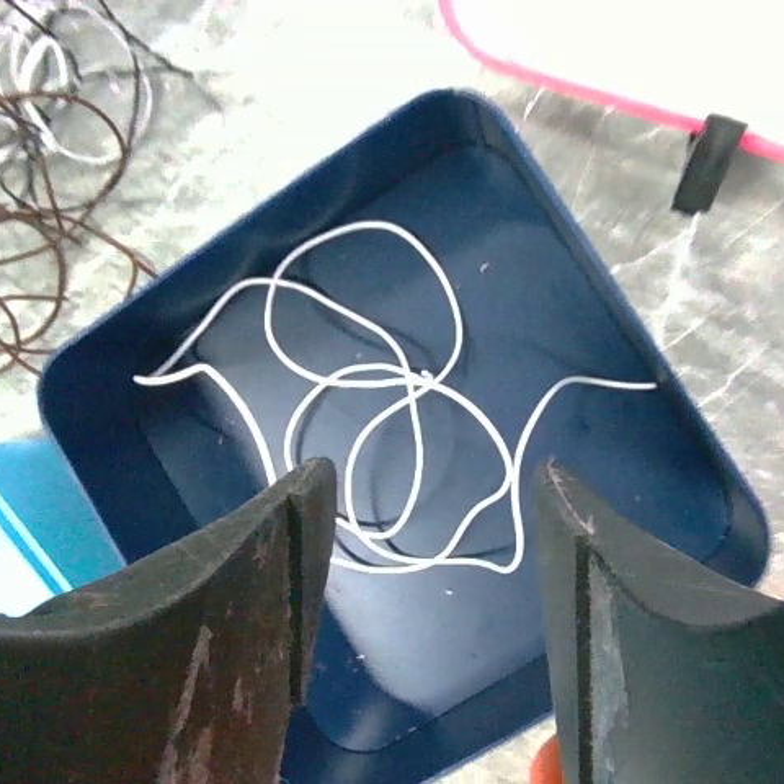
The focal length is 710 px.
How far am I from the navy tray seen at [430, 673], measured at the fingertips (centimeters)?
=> It measures 15.6 cm.
